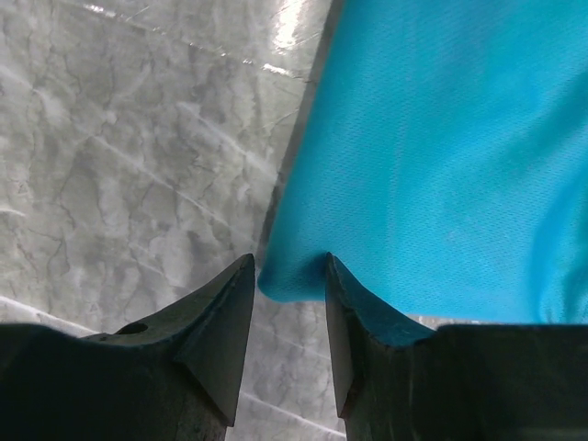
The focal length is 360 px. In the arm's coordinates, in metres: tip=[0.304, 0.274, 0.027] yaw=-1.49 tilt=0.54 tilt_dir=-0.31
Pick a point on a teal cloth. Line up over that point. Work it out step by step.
Teal cloth: at (439, 175)
Spot straight below the gripper: (286, 257)
Error right in the picture ~ 0.064 m
Error up in the picture ~ 0.033 m
Picture right, in the arm's axes = (cos(yaw), sin(yaw)) = (cos(-1.49), sin(-1.49)) = (0.081, -0.997)
Picture up, in the arm's axes = (-sin(yaw), cos(yaw)) = (0.997, 0.081)
Move = error right * picture right + error up * picture up = 0.064 * (0.081, -0.997) + 0.033 * (0.997, 0.081) = (0.038, -0.061) m
Goal = tip + move = (0.304, 0.274) + (0.038, -0.061) = (0.342, 0.213) m
Distance to move = sqrt(0.038**2 + (-0.061)**2) = 0.072 m
Already lined up (within 0.02 m)? 0.072 >= 0.02, so no
